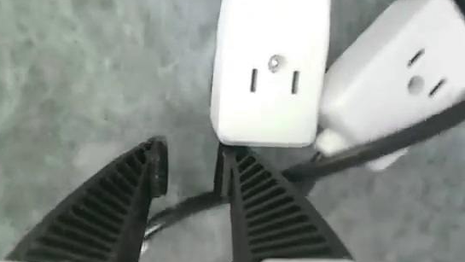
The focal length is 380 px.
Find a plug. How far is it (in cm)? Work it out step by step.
Location: (273, 25)
Edge pixels: (217, 41), (327, 51)
Apparent size = √((327 − 217)² + (51 − 41)²) = 110 px
True size ≈ 3.3 cm
Depth = focal length × true size / apparent size = 380 × 3.3 / 110 = 11.4 cm
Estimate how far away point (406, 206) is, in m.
0.152
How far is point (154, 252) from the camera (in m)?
0.139
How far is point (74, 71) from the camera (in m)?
0.123
